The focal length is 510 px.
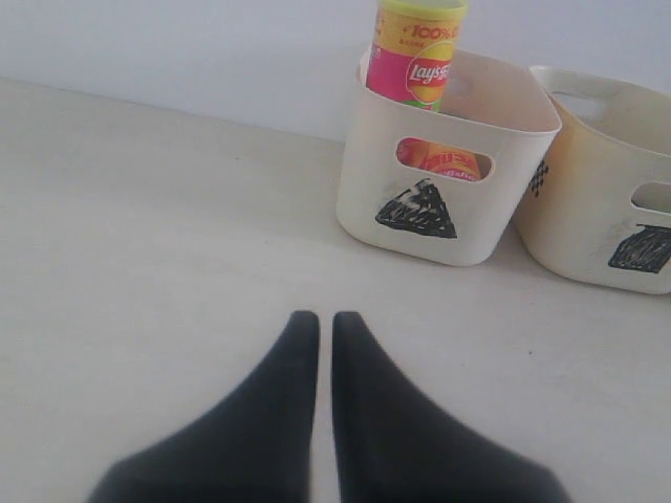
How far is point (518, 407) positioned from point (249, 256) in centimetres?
24.4

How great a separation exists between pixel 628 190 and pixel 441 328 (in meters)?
0.202

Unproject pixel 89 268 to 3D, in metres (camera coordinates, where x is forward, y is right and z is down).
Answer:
(0.406, -0.190, 0.032)

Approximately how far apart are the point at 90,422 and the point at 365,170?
284mm

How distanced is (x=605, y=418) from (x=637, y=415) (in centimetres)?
2.8

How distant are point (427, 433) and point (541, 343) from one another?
39.7 centimetres

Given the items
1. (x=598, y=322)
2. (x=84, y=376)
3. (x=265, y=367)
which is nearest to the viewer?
(x=265, y=367)

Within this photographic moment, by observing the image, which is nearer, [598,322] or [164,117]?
[598,322]

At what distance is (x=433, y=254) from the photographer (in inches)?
19.43

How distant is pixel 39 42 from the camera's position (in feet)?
2.177

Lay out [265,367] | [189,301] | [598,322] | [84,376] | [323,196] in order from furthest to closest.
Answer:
[323,196] > [598,322] > [189,301] > [84,376] > [265,367]

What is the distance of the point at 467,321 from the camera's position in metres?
0.432

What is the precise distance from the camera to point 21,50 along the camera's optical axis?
671mm

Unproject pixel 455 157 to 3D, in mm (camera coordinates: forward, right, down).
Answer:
(463, 110, -63)

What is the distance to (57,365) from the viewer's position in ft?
1.069

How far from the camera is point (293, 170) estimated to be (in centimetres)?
60.7

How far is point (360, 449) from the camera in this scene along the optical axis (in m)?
0.061

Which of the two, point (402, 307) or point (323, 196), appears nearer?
point (402, 307)

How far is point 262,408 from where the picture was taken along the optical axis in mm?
74

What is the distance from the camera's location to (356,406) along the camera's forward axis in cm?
7.4

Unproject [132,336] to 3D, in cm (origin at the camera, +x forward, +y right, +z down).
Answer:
(35.6, -13.8, 7.5)

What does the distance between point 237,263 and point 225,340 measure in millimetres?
90

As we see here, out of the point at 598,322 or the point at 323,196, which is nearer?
the point at 598,322
